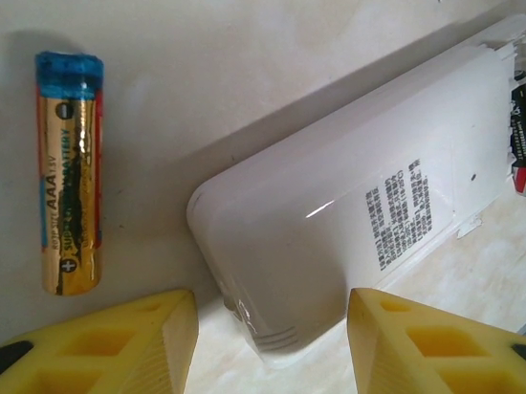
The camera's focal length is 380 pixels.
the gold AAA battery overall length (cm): 4
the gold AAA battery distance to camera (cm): 6
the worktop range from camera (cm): 8
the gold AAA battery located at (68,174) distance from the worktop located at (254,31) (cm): 5
